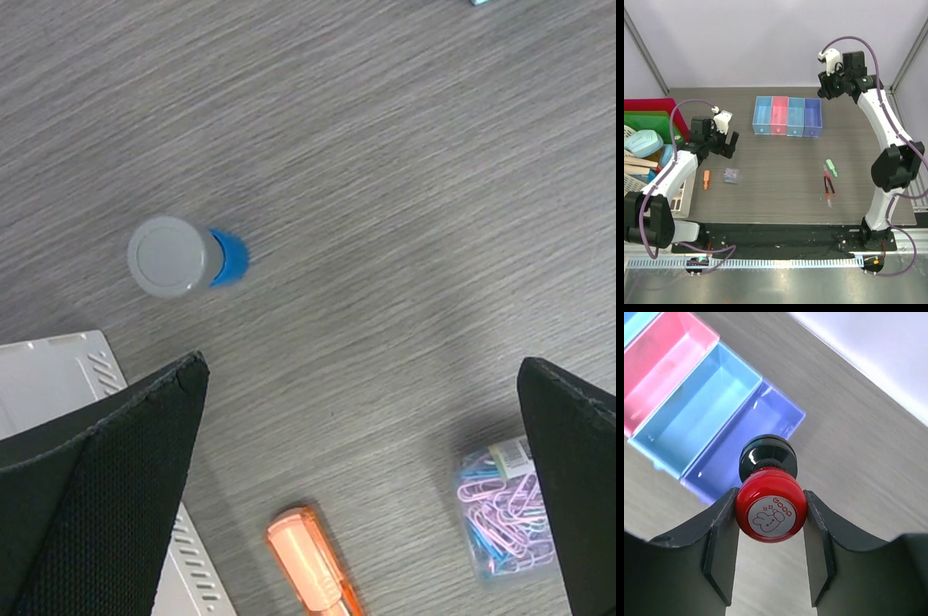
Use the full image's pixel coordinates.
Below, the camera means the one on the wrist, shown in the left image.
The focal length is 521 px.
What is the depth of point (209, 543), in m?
0.271
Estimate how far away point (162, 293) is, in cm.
20.2
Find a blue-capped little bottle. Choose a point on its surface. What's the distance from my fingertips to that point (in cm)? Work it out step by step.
Where the fingertips would meet: at (367, 365), depth ~ 14.9 cm
Blue-capped little bottle: at (184, 256), depth ~ 20.0 cm
Forward = object depth - fingertip depth = 20.0 - 14.9 = 5.1 cm
Right of the fingertips ~ -7.2 cm
Down from the fingertips ~ -3.5 cm
Total distance = sqrt(forward**2 + right**2 + down**2) = sqrt(5.1**2 + (-7.2)**2 + (-3.5)**2) = 9.5 cm
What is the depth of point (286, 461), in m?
0.267
